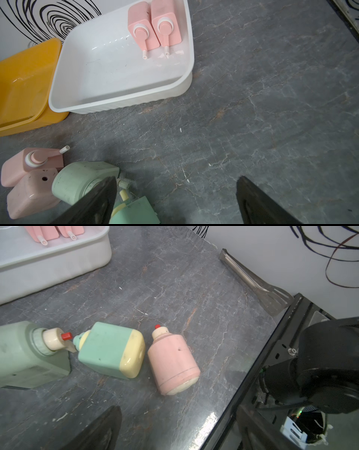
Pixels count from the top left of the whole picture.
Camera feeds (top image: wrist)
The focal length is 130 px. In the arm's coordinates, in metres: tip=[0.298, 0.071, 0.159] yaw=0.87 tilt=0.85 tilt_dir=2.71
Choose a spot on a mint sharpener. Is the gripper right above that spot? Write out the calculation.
Mint sharpener: pixel (78, 182)
Going straight down, the gripper lands at: (200, 169)
Gap right in the picture ≈ -0.179 m
Gap up in the picture ≈ -0.016 m
Picture right, in the arm's axes = (cos(yaw), sin(yaw)) = (cos(0.87), sin(0.87)) = (0.645, 0.764)
Picture up, in the arm's axes = (-sin(yaw), cos(yaw)) = (-0.764, 0.645)
Move = gap right × picture right + gap up × picture up = -0.179 × (0.645, 0.764) + (-0.016) × (-0.764, 0.645) = (-0.103, -0.147) m
Target = tip + move = (0.298, 0.071) + (-0.103, -0.147) = (0.195, -0.076) m
Length of the move = √((-0.103)² + (-0.147)²) = 0.179 m
Lined up (within 0.02 m)? 0.179 ≥ 0.02, so no
